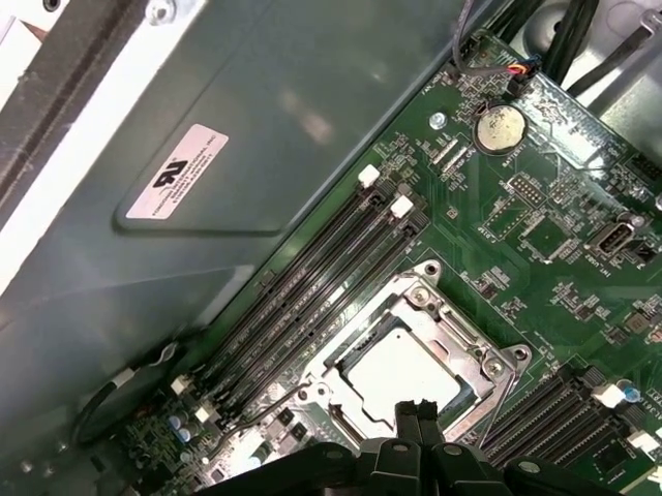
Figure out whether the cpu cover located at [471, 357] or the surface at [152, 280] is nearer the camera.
the surface at [152, 280]
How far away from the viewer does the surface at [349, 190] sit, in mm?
203 millimetres
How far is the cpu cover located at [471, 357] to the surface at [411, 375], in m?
0.029 metres
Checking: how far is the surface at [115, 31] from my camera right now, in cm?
6.0 centimetres
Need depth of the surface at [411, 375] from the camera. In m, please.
0.193 metres
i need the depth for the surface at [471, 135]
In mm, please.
188 millimetres
